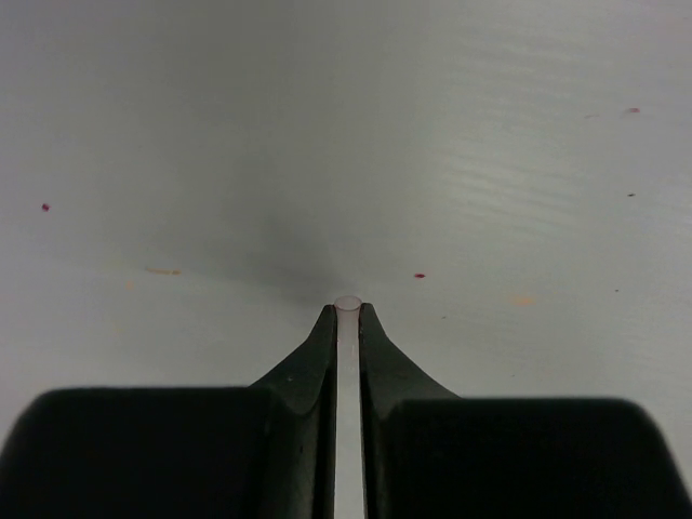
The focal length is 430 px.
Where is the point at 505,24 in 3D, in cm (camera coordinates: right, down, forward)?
(4.2, -6.5, 11.4)

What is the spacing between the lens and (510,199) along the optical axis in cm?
14.0

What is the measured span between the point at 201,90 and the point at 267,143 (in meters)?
0.025

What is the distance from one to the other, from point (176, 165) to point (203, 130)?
0.054 feet

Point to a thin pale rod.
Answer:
[347,305]

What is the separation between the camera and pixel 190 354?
0.606 ft

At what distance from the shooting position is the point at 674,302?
155mm

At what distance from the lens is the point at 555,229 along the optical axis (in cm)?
14.4

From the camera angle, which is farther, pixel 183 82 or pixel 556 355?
pixel 556 355

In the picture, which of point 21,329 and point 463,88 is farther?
point 21,329

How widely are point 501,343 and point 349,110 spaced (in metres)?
0.108

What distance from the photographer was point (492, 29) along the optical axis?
0.378 ft

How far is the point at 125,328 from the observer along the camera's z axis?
18.0 centimetres

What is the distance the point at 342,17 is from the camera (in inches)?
4.57

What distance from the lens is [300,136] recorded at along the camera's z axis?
0.134 metres

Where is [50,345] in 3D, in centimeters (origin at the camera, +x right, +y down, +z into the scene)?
(-13.6, 3.8, 18.8)

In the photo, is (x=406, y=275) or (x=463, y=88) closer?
(x=463, y=88)

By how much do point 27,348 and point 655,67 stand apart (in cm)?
26.1
